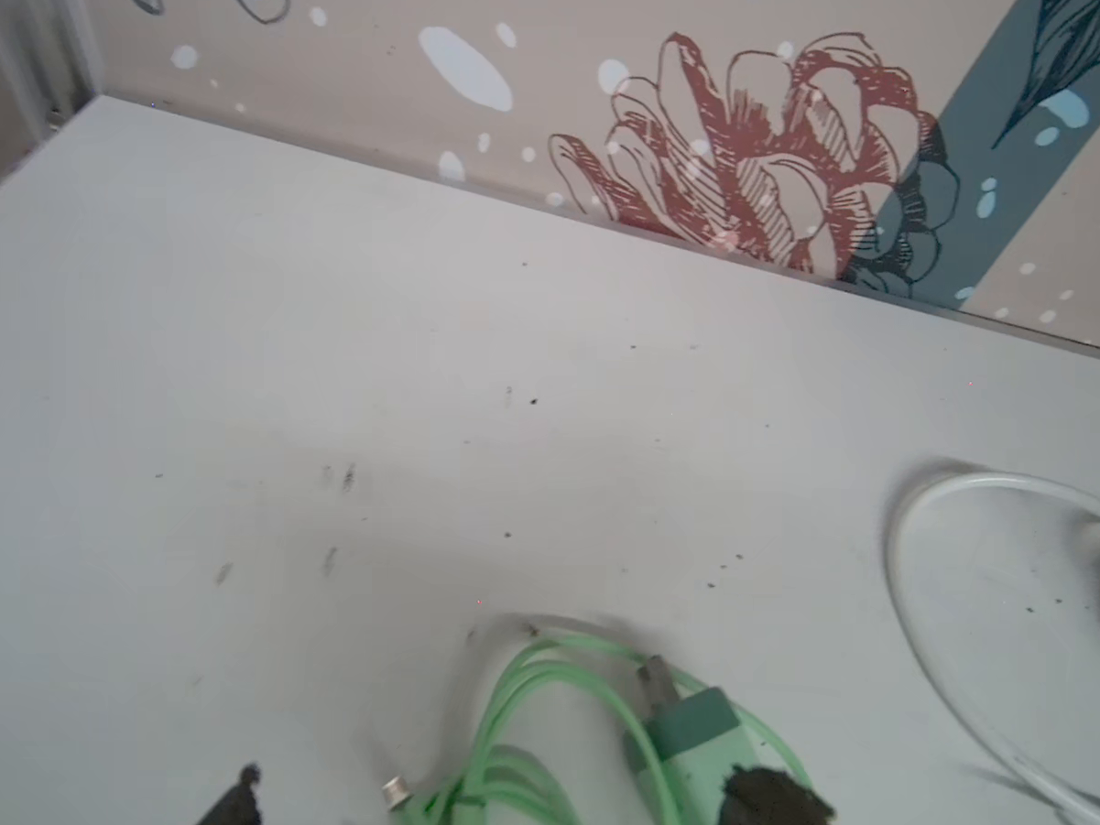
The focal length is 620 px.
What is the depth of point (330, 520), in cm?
25.8
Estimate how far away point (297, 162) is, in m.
0.387
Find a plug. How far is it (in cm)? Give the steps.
Pixel: (693, 727)
Endpoints: (663, 769), (749, 740)
Apparent span = √((749 - 663)² + (769 - 740)²) = 91 px
Physical span ≈ 2.8 cm
Distance from the camera = focal length · physical span / apparent span = 620 · 2.8 / 91 = 19.1 cm
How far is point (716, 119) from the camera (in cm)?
38.2
